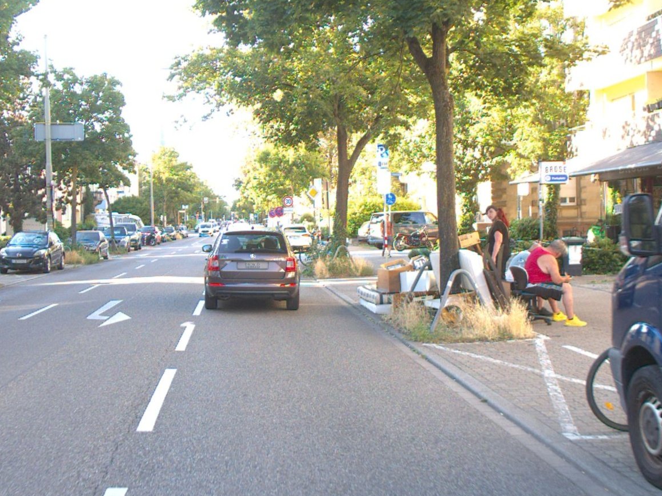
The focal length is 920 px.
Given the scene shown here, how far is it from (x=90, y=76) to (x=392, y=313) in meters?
31.0

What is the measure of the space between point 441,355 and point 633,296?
17.1ft

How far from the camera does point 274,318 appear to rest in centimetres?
1526

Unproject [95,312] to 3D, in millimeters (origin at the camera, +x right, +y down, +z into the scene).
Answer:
(-4200, 1089, 16236)

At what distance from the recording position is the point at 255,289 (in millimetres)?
15647

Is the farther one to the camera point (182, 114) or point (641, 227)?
point (182, 114)

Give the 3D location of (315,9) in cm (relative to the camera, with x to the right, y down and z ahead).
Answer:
(-23, -331, 1340)

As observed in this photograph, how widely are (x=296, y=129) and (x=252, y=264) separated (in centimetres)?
1359

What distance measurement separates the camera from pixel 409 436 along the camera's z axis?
6890mm

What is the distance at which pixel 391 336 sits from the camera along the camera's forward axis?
13.3 metres

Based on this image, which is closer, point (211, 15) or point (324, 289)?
point (211, 15)

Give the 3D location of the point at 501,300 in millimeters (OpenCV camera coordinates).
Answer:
(2352, 694, 13057)

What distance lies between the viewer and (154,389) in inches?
337

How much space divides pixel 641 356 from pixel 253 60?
60.9ft

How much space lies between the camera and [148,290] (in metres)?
21.1

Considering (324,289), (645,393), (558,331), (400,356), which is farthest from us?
(324,289)

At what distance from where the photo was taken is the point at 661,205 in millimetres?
5254

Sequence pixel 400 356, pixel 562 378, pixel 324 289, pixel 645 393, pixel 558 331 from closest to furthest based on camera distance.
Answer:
1. pixel 645 393
2. pixel 562 378
3. pixel 400 356
4. pixel 558 331
5. pixel 324 289

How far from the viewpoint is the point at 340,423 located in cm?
734

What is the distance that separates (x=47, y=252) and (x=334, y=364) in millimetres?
24141

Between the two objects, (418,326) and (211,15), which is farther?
(211,15)

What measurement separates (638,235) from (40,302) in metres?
15.9

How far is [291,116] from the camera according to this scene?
91.7 ft
